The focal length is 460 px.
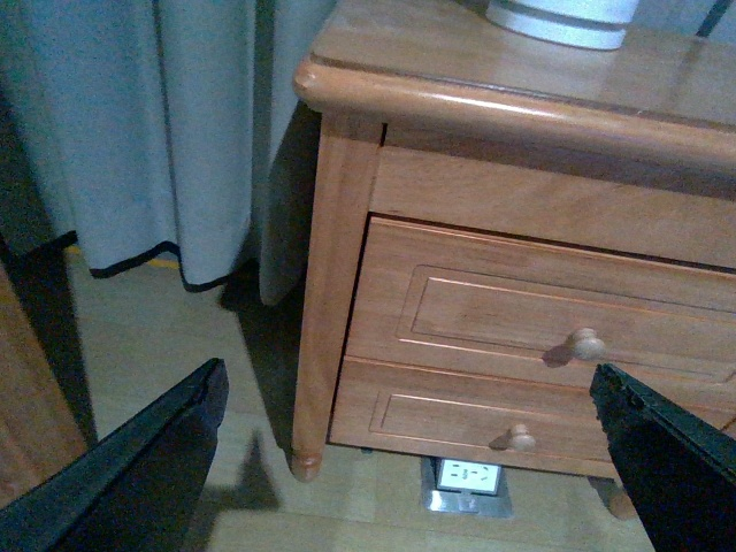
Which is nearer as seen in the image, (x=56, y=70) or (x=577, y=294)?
(x=577, y=294)

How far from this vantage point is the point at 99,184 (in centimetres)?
66.9

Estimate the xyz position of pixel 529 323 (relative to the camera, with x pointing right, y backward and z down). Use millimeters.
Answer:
(129, -365, 33)

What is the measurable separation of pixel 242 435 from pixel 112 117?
0.47 meters

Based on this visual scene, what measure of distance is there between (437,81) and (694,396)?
0.37 meters

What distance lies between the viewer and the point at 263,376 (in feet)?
2.27

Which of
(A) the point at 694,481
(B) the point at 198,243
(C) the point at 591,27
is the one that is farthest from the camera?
(B) the point at 198,243

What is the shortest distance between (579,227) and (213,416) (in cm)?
28.2

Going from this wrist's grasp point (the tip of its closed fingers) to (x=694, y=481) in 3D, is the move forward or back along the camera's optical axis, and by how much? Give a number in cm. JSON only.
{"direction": "back", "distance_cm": 2.7}

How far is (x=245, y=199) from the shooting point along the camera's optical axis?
727 millimetres

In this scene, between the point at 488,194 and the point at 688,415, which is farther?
the point at 488,194

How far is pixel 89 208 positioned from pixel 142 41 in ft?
0.83

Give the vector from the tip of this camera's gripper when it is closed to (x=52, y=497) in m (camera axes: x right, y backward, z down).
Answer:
(-0.052, 0.040, 0.008)

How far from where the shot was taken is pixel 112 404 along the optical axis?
2.043 ft

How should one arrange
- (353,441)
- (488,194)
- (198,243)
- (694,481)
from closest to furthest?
(694,481), (488,194), (353,441), (198,243)

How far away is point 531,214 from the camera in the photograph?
11.92 inches

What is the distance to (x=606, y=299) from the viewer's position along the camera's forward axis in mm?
342

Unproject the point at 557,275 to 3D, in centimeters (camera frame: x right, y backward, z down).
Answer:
(13.8, -33.3, -0.5)

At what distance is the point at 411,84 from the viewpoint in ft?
0.82

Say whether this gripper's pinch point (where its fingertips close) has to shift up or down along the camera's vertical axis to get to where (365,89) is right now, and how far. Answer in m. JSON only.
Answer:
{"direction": "up", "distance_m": 0.127}

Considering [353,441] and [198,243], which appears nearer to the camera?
[353,441]

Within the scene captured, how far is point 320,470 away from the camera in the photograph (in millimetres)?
586

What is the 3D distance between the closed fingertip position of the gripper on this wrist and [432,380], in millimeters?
330

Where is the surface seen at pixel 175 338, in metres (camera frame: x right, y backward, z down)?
(-0.306, -0.727, 0.089)

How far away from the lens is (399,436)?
0.49m

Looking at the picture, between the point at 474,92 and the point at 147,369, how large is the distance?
24.36 inches

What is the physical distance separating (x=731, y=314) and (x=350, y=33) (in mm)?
351
